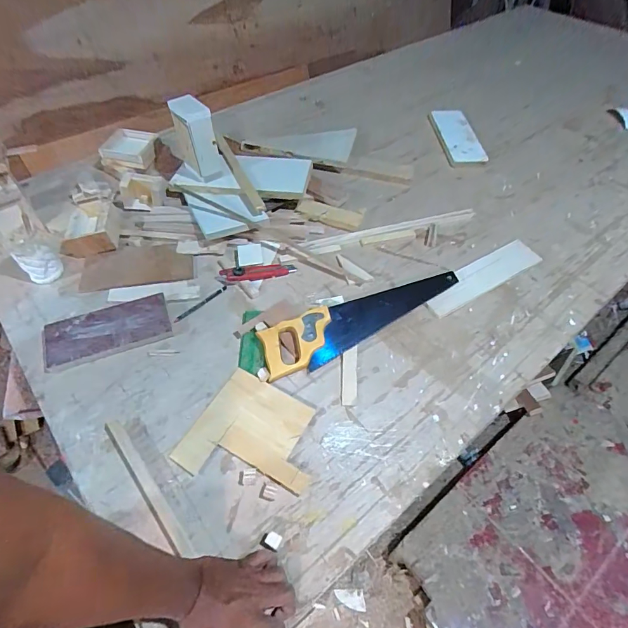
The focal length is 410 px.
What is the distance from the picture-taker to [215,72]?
6.328 feet

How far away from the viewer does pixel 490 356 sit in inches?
28.68

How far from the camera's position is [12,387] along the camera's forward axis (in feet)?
2.508

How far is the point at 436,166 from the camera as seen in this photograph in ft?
3.515

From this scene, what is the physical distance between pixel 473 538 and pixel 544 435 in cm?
41.4

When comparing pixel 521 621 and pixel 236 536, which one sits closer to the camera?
pixel 236 536

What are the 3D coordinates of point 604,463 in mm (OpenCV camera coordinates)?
(866, 446, 1210)

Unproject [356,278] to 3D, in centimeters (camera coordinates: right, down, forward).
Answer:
(8.8, -7.2, 83.0)

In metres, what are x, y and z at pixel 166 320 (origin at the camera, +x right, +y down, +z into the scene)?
(-0.268, 0.012, 0.738)

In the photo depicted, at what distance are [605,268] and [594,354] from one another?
808mm

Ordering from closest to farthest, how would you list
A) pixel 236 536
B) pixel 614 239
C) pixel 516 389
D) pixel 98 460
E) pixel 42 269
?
1. pixel 236 536
2. pixel 98 460
3. pixel 516 389
4. pixel 42 269
5. pixel 614 239

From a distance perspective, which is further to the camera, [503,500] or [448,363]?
[503,500]

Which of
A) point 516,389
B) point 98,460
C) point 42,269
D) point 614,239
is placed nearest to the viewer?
point 98,460

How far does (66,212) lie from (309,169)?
0.594 meters

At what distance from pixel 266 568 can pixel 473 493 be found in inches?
33.39

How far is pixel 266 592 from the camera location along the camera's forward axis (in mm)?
476

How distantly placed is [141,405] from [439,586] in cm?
86.4

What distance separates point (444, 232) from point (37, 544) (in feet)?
2.888

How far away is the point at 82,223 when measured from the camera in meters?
0.909

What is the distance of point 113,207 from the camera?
0.948 m

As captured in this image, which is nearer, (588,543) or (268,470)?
(268,470)

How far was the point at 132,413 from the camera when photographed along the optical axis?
65.7cm

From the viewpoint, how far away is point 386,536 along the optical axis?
1.166 m
